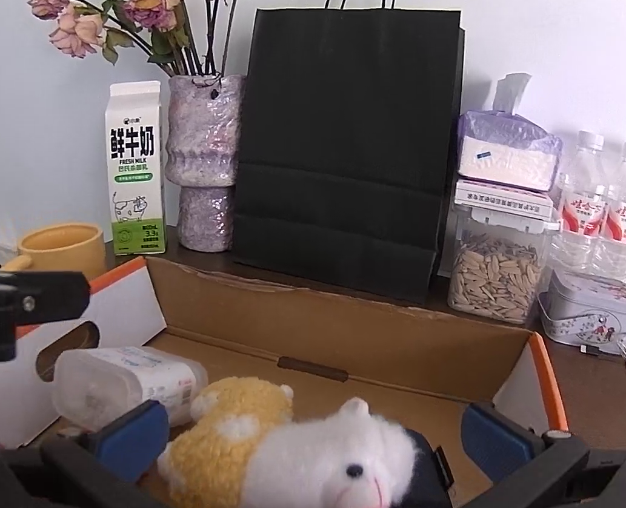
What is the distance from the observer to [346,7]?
0.537 m

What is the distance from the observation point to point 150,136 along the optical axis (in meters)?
0.537

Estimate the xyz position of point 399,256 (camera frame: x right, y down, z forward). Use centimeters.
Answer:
(9.5, 0.2, 49.4)

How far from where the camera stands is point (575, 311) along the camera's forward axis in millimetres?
410

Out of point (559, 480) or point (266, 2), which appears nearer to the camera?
point (559, 480)

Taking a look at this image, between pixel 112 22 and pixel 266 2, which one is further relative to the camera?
pixel 266 2

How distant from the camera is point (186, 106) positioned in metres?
0.534

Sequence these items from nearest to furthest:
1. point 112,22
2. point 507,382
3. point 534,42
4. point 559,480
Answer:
point 559,480 → point 507,382 → point 534,42 → point 112,22

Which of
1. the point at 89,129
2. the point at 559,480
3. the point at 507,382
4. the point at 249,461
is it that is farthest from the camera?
the point at 89,129

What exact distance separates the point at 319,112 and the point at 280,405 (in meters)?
0.361

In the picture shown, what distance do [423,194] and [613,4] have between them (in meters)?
0.369

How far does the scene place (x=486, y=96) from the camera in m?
0.512

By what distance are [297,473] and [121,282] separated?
238mm

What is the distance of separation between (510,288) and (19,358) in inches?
17.82

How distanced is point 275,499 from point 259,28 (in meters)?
0.502

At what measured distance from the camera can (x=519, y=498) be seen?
6.0cm

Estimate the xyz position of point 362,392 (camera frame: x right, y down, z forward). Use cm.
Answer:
(3.8, 10.4, 32.9)

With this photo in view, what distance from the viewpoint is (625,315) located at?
0.394 meters

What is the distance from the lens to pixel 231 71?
0.635 metres

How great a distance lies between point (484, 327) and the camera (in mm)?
299

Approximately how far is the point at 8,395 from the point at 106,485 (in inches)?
9.14

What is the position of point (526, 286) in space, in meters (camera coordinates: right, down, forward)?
(0.228, 0.030, 0.442)

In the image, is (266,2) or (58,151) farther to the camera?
(58,151)
